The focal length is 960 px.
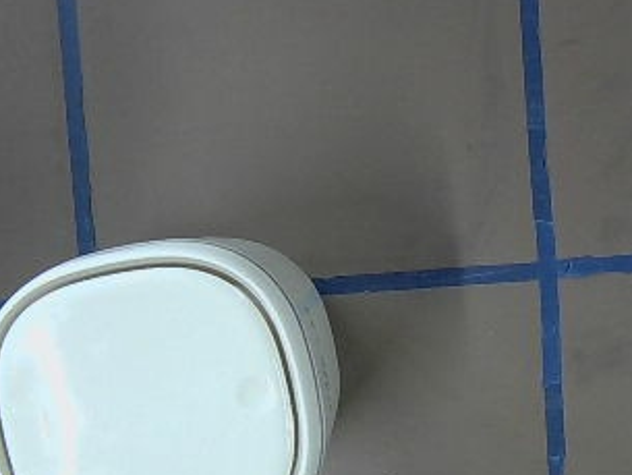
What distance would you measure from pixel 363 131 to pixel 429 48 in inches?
2.16

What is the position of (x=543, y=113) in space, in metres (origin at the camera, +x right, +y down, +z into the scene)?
(0.118, -0.065, 0.488)

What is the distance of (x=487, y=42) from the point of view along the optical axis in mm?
490

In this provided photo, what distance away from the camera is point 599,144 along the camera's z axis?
1.590 feet

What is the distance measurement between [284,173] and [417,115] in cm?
7.5

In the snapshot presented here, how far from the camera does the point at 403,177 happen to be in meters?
0.500

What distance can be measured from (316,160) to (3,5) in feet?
0.584

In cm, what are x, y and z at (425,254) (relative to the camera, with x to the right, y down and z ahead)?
(5.7, 0.9, 50.0)

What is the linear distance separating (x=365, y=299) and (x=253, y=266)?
133mm

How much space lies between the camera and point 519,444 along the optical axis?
0.498 meters

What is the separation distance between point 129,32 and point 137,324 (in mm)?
195

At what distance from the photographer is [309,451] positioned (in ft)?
1.244

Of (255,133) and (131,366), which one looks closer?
(131,366)

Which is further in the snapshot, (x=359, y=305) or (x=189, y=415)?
(x=359, y=305)

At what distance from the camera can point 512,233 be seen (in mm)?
493

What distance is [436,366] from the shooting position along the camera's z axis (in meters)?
0.502

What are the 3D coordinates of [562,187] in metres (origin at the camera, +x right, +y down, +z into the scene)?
(0.128, -0.026, 0.488)

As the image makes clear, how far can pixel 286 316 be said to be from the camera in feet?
1.243

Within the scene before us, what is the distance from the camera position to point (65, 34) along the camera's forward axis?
52.0cm

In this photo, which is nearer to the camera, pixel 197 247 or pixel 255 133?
pixel 197 247

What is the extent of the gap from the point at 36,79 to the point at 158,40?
0.218 ft
